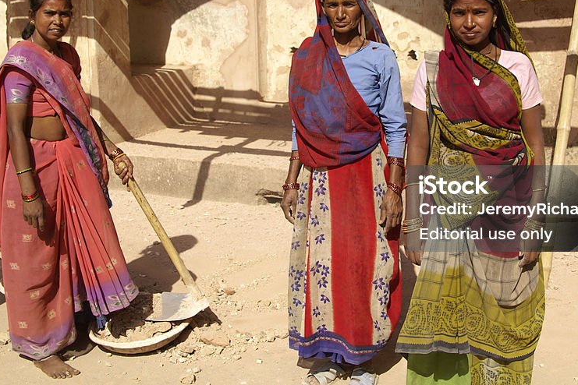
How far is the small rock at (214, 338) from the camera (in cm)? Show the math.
Endpoints: (199, 335), (230, 340)
Physical span ~ 16.9 cm
Span in the image = sqrt((230 - 199)**2 + (340 - 335)**2) = 31 px
Focal length ~ 750 px
Depth = focal length * physical span / span in the image = 750 * 16.9 / 31 = 408.9 cm
